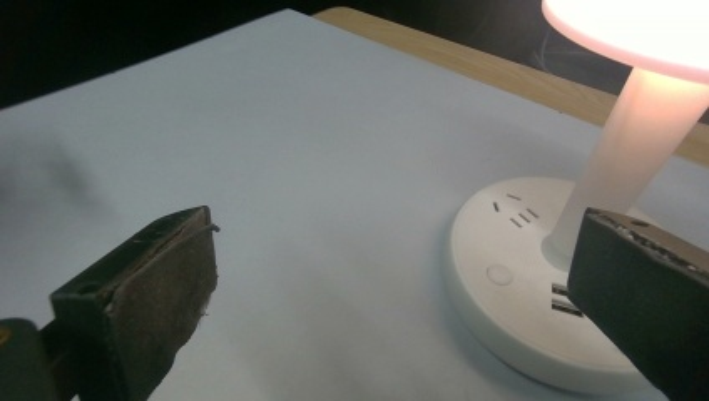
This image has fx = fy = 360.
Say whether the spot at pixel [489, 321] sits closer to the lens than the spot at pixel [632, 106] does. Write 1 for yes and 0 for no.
0
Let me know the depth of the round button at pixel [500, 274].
0.177 m.
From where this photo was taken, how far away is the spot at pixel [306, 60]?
0.412 m.
